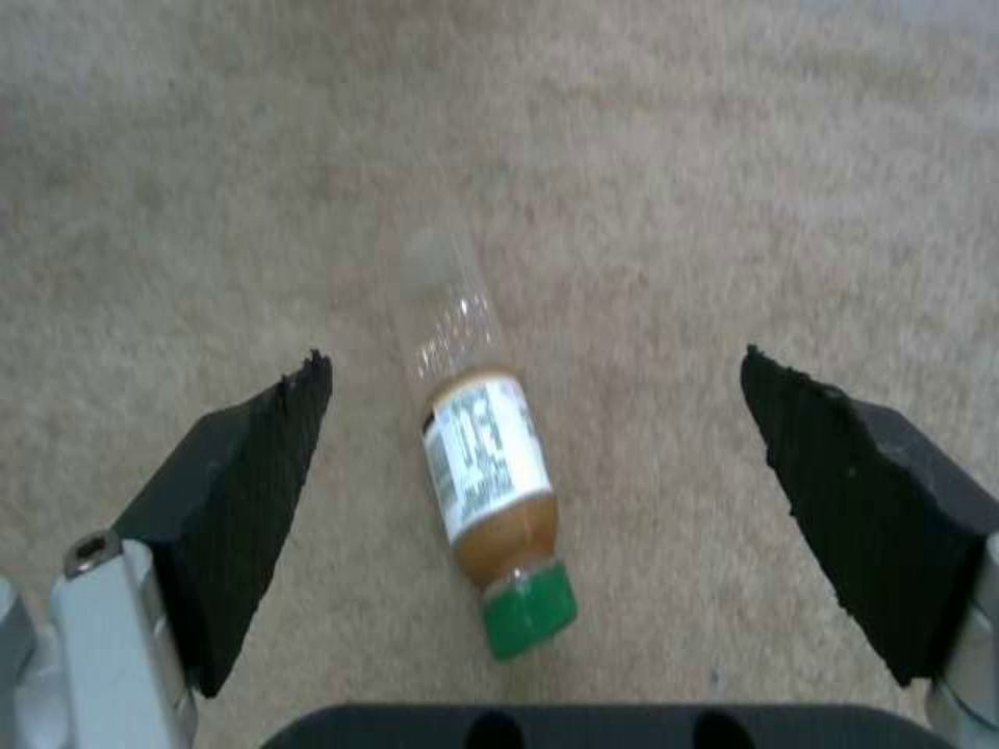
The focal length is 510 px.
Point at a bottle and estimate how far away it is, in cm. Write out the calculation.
Location: (494, 492)
Opposite edges: (426, 454), (533, 424)
Apparent size = sqrt((533 - 426)**2 + (454 - 424)**2) = 111 px
True size ~ 5.2 cm
Depth = focal length * true size / apparent size = 510 * 5.2 / 111 = 23.9 cm
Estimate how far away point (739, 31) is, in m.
0.484
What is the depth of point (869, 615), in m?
0.087
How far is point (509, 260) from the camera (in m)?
0.334
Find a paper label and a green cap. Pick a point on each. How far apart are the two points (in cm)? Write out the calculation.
Paper label: at (480, 440), depth ~ 23.0 cm
Green cap: at (536, 607), depth ~ 21.7 cm
Offset across the image ~ 5.8 cm
Depth offset = 23.0 - 21.7 = 1.3 cm
Distance = sqrt(offset across the image**2 + depth offset**2) = sqrt(5.8**2 + 1.3**2) = 5.9 cm
